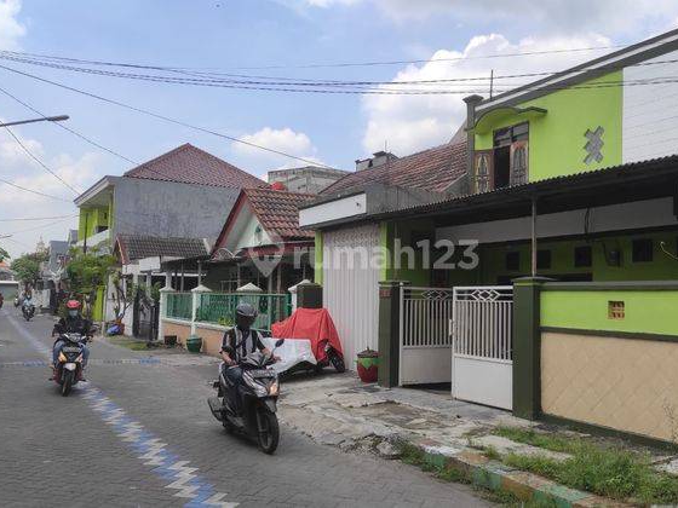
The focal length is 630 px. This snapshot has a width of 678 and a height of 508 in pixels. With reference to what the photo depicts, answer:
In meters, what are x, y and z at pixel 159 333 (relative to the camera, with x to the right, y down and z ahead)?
(-6.28, 2.77, 22.21)

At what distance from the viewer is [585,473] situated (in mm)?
5228

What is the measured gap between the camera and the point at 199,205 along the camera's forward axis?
32.7m

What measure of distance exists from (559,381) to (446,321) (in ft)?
11.2

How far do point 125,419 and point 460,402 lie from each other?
473cm

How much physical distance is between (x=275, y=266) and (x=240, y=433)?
9.94 metres

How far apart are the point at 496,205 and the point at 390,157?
1644 cm

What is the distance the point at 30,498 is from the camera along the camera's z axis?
16.8 ft

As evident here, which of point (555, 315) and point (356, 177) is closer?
point (555, 315)

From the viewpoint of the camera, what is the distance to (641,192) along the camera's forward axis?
28.6 feet

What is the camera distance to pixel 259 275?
1950 centimetres

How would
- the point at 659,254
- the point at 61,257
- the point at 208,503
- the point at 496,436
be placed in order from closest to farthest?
1. the point at 208,503
2. the point at 496,436
3. the point at 659,254
4. the point at 61,257

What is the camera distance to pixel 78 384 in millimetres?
11663

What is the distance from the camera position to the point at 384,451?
6908mm

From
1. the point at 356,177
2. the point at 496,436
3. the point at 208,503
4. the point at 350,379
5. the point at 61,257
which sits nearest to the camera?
the point at 208,503

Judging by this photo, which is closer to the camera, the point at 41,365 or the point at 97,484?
the point at 97,484

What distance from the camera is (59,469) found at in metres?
5.99

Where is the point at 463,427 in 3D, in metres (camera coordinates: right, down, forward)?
(1.52, 2.12, 7.61)

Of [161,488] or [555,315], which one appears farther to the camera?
[555,315]

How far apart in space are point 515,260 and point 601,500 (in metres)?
7.71

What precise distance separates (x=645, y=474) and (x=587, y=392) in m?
2.12

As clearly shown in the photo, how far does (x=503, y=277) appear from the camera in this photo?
492 inches

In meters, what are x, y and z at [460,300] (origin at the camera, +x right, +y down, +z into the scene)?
(1.86, 0.71, 9.51)
